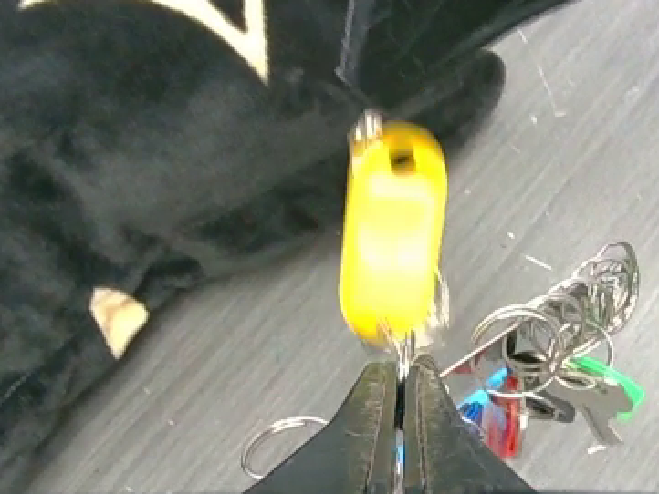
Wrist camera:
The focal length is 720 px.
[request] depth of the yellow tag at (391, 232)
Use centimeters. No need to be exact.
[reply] ~15 centimeters
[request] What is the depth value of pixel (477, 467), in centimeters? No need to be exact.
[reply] ~9 centimeters
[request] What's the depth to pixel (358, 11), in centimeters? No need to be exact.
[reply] ~11 centimeters
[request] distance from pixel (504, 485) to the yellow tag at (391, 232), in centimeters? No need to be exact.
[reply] ~8 centimeters
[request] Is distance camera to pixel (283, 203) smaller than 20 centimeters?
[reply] No
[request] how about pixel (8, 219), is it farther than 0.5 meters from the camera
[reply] No
